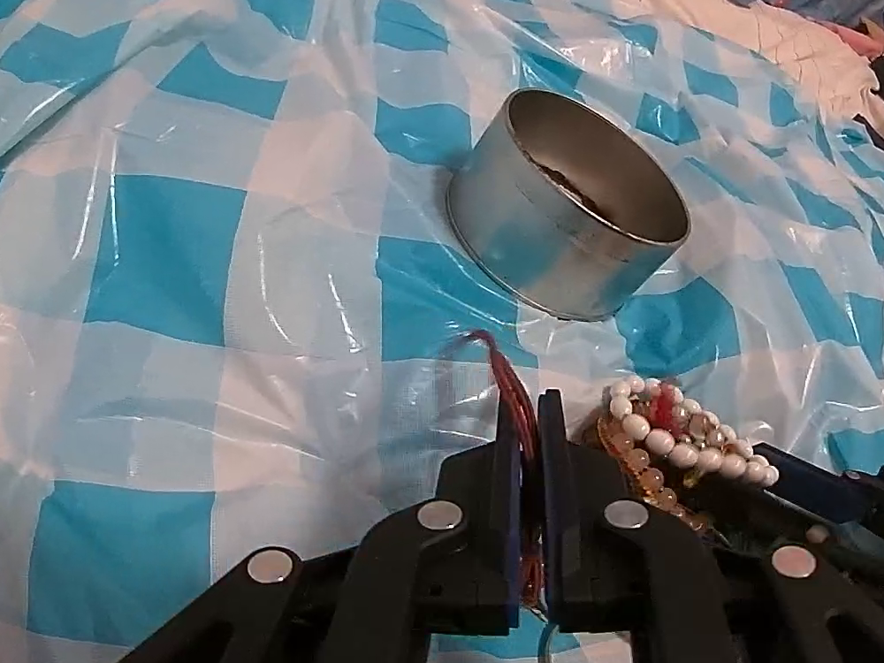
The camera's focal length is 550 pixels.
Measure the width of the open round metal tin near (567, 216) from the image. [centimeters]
8.9 centimeters
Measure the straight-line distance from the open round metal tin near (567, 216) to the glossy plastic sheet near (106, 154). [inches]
6.8 inches
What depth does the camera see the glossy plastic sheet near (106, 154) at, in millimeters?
152 millimeters
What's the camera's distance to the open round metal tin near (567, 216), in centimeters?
19.3 centimeters
